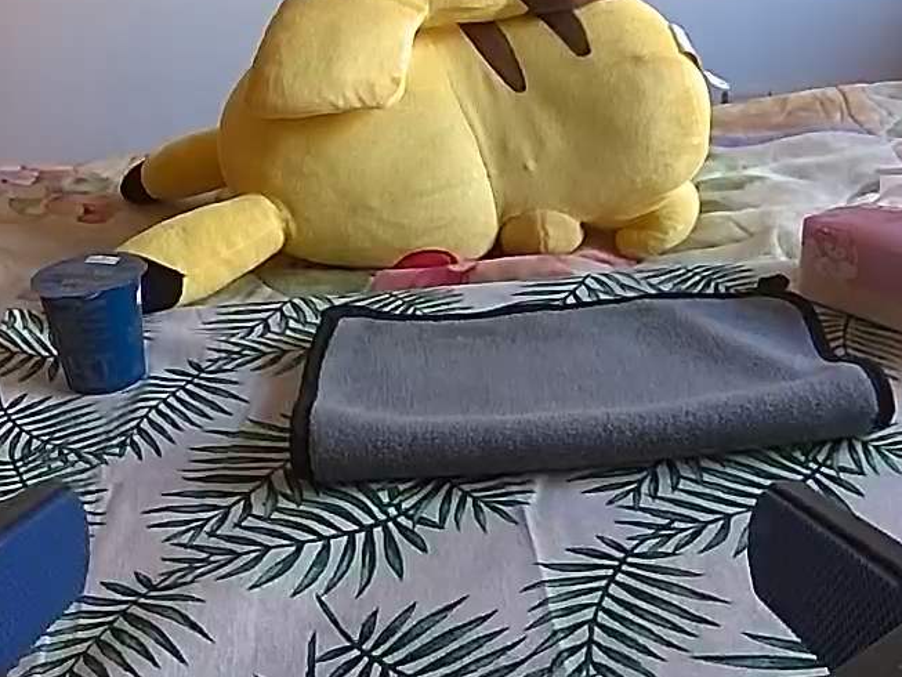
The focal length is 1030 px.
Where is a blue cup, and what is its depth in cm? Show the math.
Position in the image: (89, 296)
Opposite edges: (89, 256), (89, 393)
Apparent size = 393 - 256 = 137 px
True size ~ 7.6 cm
Distance from the camera = focal length * true size / apparent size = 1030 * 7.6 / 137 = 57.1 cm
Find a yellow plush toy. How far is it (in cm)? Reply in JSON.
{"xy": [457, 115], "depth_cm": 73.4}
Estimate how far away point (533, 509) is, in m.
0.427
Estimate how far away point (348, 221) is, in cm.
71.4
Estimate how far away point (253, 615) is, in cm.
36.2
